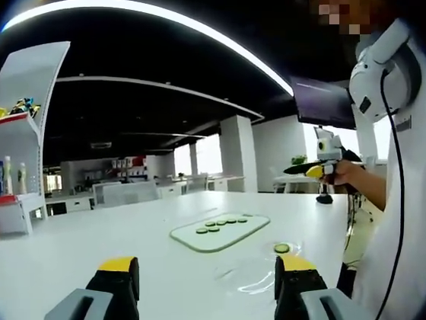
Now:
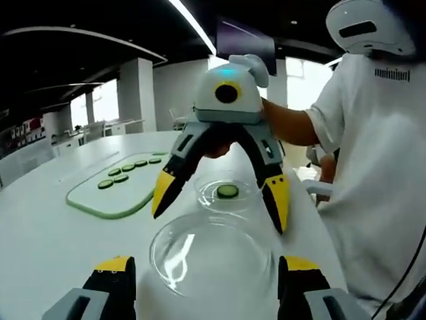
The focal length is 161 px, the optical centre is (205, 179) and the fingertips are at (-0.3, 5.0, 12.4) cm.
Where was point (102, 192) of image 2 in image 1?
[199, 235]
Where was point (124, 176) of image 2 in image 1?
[216, 228]
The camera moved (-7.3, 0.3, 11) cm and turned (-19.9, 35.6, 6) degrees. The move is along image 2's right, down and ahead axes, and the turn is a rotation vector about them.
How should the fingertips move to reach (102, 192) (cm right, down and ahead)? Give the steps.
Match in image 1: (199, 235)
Lens distortion: too large to triangulate
Depth ≈ 24.5 cm
Right of the camera ≈ -18.5 cm
Down from the camera ≈ 2.3 cm
From the fingertips = (right, down, depth) - fingertips = (-18.5, 2.3, 24.5) - (-0.3, 5.0, 12.4) = (-18.2, -2.7, 12.1) cm
Is that point where the fingertips would close? no
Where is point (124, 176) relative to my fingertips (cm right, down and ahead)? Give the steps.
Match in image 1: (216, 228)
Lens distortion: too large to triangulate
Depth ≈ 30.0 cm
Right of the camera ≈ -16.7 cm
Down from the camera ≈ -0.6 cm
From the fingertips = (right, down, depth) - fingertips = (-16.7, -0.6, 30.0) - (-0.3, 5.0, 12.4) = (-16.4, -5.6, 17.6) cm
Is that point where the fingertips would close? no
